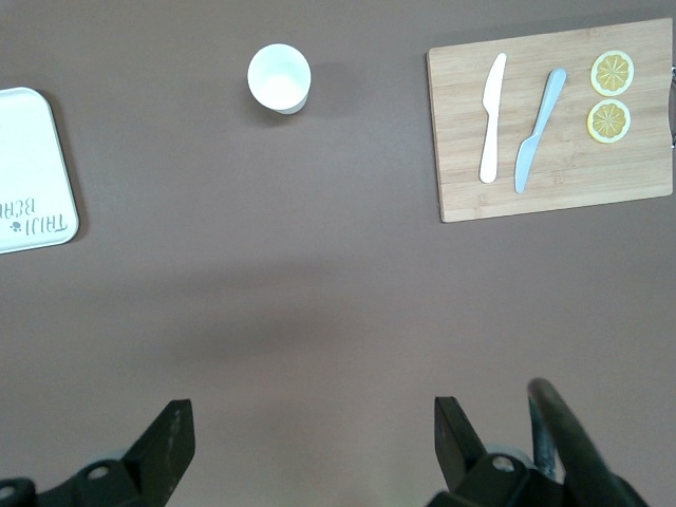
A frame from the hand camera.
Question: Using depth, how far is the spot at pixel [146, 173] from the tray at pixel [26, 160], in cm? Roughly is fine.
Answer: 17 cm

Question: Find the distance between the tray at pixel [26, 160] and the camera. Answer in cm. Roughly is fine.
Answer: 58 cm

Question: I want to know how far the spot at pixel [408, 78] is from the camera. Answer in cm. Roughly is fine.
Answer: 57 cm

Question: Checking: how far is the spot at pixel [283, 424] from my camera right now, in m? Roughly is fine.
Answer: 0.64 m

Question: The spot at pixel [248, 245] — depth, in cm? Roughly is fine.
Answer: 60 cm

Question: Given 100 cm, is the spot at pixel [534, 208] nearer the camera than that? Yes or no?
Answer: yes

